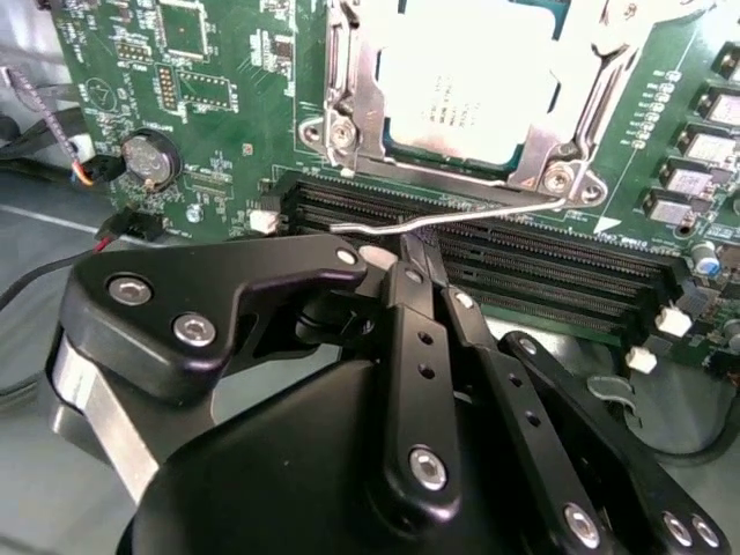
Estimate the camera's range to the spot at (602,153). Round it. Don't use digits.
fourteen centimetres
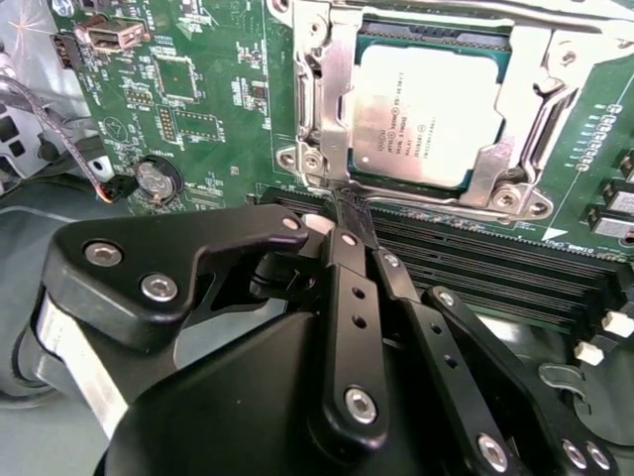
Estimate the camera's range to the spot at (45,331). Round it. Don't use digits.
seven centimetres
